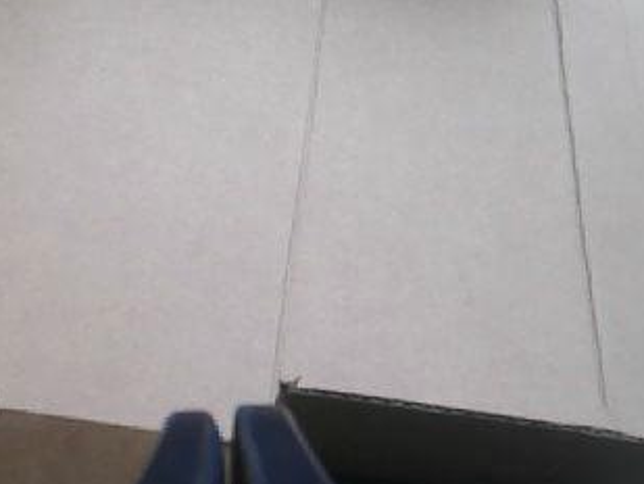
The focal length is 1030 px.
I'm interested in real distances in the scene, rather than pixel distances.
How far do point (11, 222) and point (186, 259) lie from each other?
6.4cm

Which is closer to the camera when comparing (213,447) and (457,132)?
(213,447)

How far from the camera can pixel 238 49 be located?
0.421m

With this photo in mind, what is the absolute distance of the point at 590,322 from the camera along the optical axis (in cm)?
34.6

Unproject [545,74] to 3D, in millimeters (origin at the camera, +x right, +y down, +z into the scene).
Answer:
(89, -68, 425)

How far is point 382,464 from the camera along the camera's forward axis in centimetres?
29.5

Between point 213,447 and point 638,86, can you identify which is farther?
point 638,86

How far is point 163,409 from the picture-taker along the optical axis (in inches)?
12.16

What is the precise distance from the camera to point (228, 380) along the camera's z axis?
31.8 centimetres

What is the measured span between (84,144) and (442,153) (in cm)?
13.4

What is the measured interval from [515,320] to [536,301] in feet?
0.037

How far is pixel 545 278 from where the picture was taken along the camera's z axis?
1.166 ft

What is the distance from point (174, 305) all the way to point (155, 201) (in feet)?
0.154

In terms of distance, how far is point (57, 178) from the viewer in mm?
365

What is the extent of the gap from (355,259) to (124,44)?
0.143 meters

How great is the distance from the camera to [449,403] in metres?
0.321

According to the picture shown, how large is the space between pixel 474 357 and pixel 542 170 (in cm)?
9.1

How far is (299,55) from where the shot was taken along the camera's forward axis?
421mm

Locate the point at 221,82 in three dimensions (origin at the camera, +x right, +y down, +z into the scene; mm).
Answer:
(-40, -64, 407)

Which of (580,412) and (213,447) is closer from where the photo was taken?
(213,447)

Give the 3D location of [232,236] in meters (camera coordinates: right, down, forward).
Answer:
(-0.031, -0.002, 0.355)
